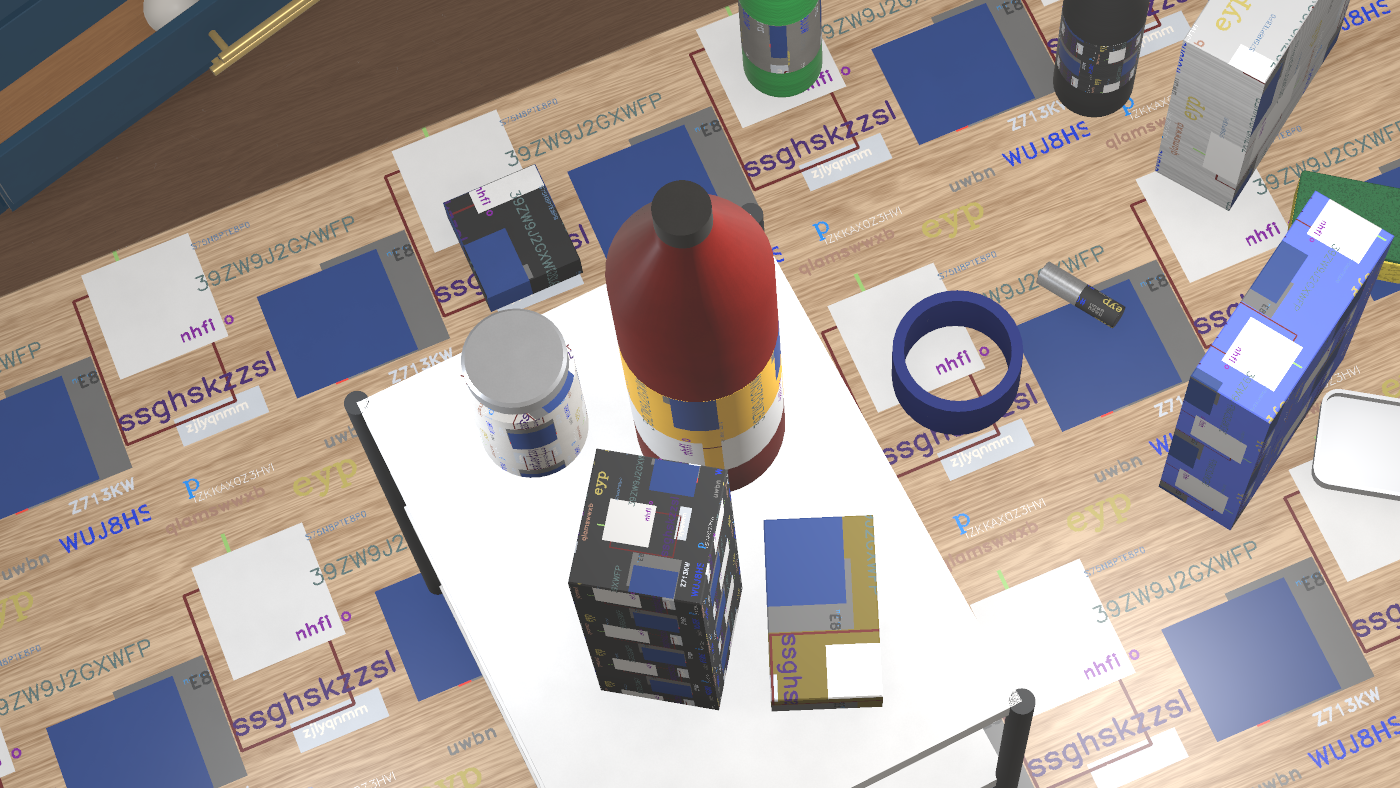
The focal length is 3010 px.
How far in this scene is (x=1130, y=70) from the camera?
2.183m

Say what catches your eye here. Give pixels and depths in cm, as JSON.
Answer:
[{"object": "box", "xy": [657, 577], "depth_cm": 151.9}]

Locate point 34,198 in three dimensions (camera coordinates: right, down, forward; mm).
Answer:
(-691, -203, 3121)

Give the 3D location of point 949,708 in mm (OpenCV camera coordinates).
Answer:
(141, 178, 1703)

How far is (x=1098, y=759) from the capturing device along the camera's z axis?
2.064m

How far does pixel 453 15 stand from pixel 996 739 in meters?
1.354

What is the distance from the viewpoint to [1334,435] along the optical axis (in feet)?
7.004

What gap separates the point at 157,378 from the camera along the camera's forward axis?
86.54 inches

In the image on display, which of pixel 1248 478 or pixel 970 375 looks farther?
pixel 970 375

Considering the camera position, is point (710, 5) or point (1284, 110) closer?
point (1284, 110)

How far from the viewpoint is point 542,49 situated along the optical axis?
3.153 meters

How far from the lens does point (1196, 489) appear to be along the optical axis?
2.089 meters

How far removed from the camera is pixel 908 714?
67.06 inches

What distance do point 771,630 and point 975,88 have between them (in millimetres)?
677

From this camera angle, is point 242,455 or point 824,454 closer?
point 824,454

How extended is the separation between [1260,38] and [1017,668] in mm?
462

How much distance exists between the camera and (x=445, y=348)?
2195mm

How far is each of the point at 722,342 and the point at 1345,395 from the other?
751 millimetres
